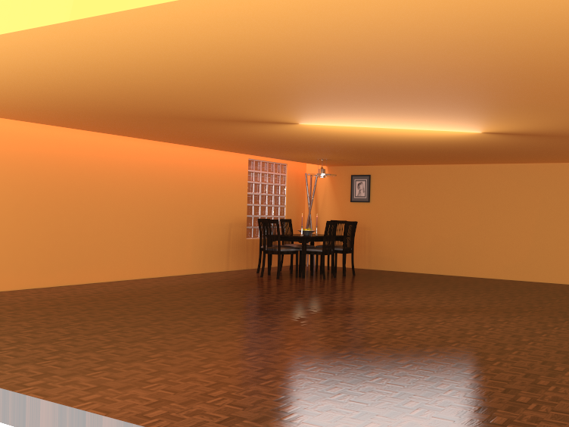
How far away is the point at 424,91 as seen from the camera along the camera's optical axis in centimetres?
441

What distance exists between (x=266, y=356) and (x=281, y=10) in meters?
2.21

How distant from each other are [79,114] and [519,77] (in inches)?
153

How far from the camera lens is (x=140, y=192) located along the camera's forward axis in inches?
337

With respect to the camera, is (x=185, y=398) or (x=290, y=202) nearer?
(x=185, y=398)

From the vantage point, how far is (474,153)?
841cm

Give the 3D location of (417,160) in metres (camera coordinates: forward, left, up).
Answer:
(9.82, -1.95, 0.77)

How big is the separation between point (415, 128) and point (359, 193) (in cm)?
496

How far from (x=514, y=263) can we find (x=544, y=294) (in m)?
1.76

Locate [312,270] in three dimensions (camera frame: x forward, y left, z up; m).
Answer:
(9.66, -0.41, -0.83)

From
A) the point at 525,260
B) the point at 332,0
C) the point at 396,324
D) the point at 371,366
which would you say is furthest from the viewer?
the point at 525,260

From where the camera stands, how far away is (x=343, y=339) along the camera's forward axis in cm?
476

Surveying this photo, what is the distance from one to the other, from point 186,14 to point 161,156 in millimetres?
6112

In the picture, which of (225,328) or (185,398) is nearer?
(185,398)

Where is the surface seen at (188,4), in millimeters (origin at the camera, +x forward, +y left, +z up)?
(2722, 384, 836)

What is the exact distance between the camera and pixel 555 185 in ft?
30.9

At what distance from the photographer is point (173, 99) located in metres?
5.07

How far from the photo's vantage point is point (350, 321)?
5588 millimetres

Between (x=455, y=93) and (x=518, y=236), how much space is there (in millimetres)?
5869

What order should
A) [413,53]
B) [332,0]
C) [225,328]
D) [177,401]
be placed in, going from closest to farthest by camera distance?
[332,0]
[177,401]
[413,53]
[225,328]

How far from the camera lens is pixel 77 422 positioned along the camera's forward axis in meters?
2.98

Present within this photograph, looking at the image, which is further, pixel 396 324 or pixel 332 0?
pixel 396 324

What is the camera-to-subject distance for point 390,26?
292 cm
